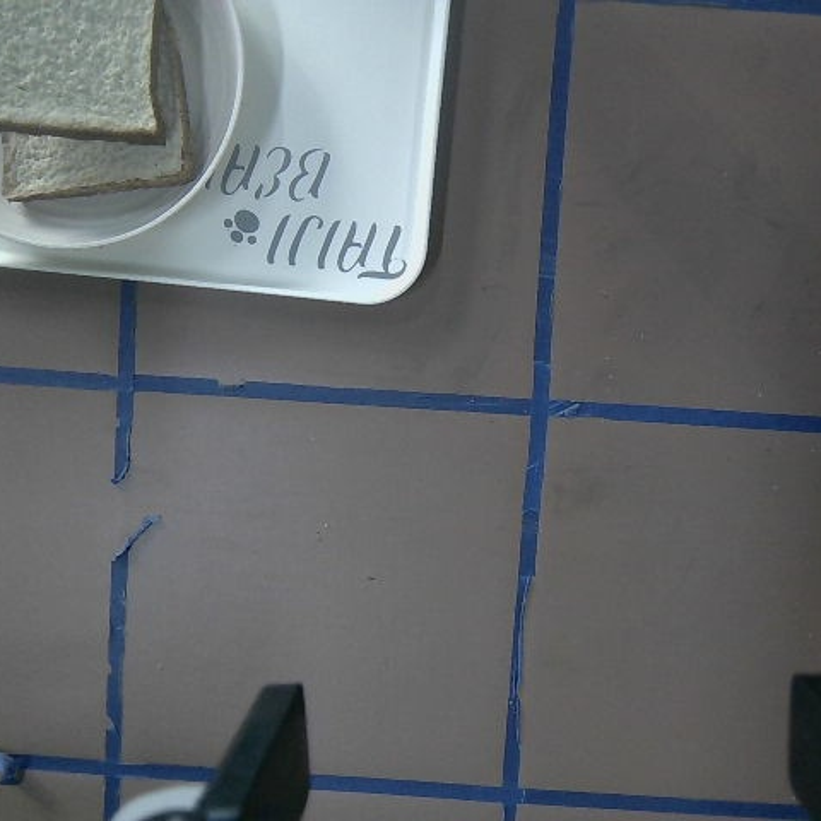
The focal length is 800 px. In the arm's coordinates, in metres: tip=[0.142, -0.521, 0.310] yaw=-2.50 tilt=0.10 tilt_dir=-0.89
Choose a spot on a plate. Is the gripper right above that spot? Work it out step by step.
Plate: pixel (209, 29)
Where the gripper would land: (509, 503)
Error right in the image ≈ -0.164 m
Error up in the image ≈ 0.277 m
Image right, in the arm's axes = (cos(yaw), sin(yaw)) = (cos(-2.50), sin(-2.50)) = (-0.801, -0.598)
Image up, in the arm's axes = (-sin(yaw), cos(yaw)) = (0.598, -0.801)
Move = error right × image right + error up × image up = -0.164 × (-0.801, -0.598) + 0.277 × (0.598, -0.801) = (0.297, -0.124) m
New position = tip + move = (0.142, -0.521) + (0.297, -0.124) = (0.439, -0.645) m
Distance to move = √(0.297² + (-0.124)²) = 0.322 m
Lined up (within 0.02 m)? 0.322 ≥ 0.02, so no
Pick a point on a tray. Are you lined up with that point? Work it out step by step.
Tray: pixel (315, 206)
Where the gripper would land: (509, 503)
Error right in the image ≈ -0.107 m
Error up in the image ≈ 0.176 m
Image right, in the arm's axes = (cos(yaw), sin(yaw)) = (cos(-2.50), sin(-2.50)) = (-0.801, -0.598)
Image up, in the arm's axes = (-sin(yaw), cos(yaw)) = (0.598, -0.801)
Move = error right × image right + error up × image up = -0.107 × (-0.801, -0.598) + 0.176 × (0.598, -0.801) = (0.191, -0.077) m
New position = tip + move = (0.142, -0.521) + (0.191, -0.077) = (0.333, -0.598) m
Distance to move = √(0.191² + (-0.077)²) = 0.206 m
Lined up (within 0.02 m)? 0.206 ≥ 0.02, so no
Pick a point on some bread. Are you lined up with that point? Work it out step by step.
Bread: pixel (33, 67)
Where the gripper would land: (509, 503)
Error right in the image ≈ -0.241 m
Error up in the image ≈ 0.240 m
Image right, in the arm's axes = (cos(yaw), sin(yaw)) = (cos(-2.50), sin(-2.50)) = (-0.801, -0.598)
Image up, in the arm's axes = (-sin(yaw), cos(yaw)) = (0.598, -0.801)
Move = error right × image right + error up × image up = -0.241 × (-0.801, -0.598) + 0.240 × (0.598, -0.801) = (0.337, -0.048) m
New position = tip + move = (0.142, -0.521) + (0.337, -0.048) = (0.479, -0.569) m
Distance to move = √(0.337² + (-0.048)²) = 0.340 m
Lined up (within 0.02 m)? 0.340 ≥ 0.02, so no
